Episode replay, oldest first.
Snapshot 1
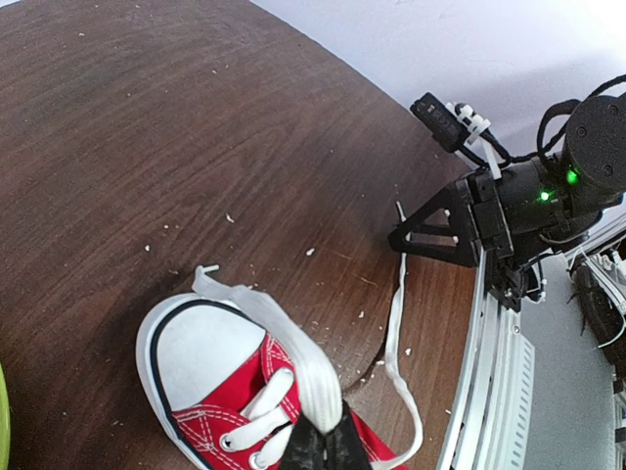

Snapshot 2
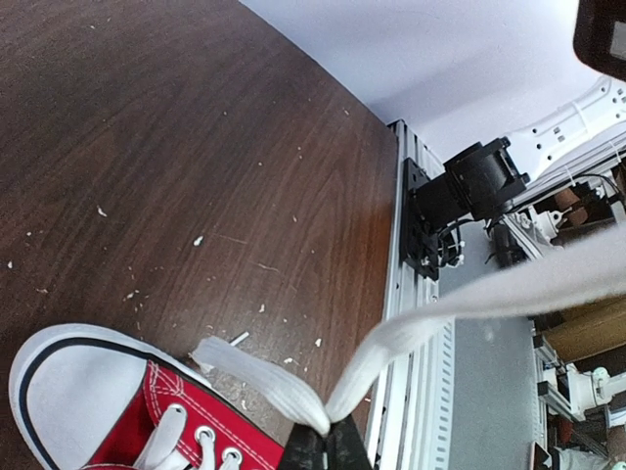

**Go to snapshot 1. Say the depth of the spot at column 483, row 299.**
0.36 meters.

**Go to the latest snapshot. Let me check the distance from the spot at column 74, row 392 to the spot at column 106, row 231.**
0.10 meters.

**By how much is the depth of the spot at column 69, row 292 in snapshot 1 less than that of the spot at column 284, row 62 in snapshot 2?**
0.23 meters.

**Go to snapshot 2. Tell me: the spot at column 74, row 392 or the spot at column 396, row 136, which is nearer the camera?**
The spot at column 74, row 392.

